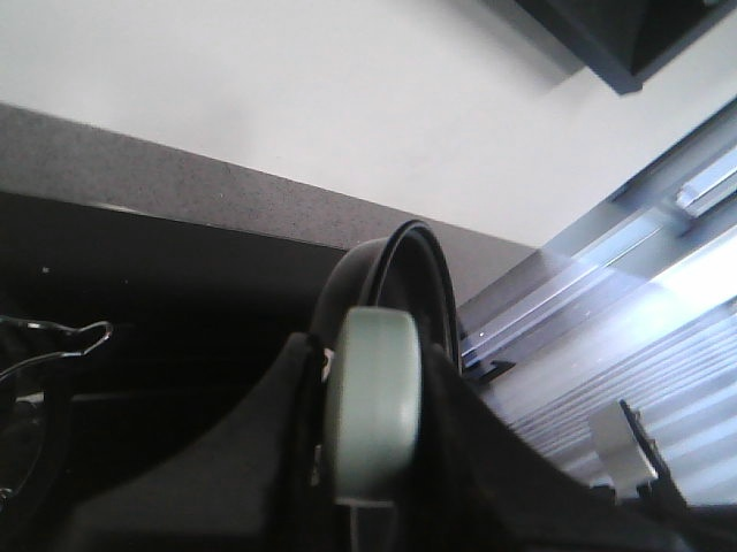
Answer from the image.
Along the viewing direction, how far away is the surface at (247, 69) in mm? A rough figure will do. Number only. 521
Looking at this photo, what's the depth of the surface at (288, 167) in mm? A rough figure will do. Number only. 658
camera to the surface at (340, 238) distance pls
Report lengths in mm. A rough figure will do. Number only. 674
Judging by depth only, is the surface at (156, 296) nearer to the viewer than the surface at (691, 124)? Yep.
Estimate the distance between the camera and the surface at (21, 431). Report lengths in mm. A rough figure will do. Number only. 307
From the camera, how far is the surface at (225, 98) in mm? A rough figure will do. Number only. 540
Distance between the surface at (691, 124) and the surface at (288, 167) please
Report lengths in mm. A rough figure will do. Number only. 661
